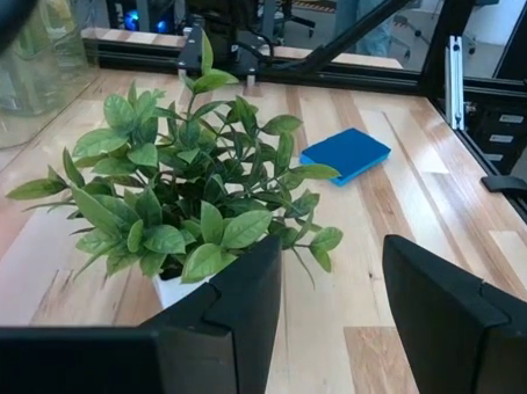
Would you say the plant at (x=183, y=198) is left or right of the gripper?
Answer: left
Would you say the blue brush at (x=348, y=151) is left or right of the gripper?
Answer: right
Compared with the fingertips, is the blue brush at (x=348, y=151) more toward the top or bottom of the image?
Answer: top
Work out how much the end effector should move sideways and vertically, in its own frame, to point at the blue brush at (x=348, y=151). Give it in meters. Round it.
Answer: 0.05 meters right / 0.06 meters down
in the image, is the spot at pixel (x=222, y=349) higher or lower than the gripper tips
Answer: lower
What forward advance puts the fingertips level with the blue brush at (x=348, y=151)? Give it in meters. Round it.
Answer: 0.35 meters
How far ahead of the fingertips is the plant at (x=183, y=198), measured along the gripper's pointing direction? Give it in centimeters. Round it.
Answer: 9 centimeters
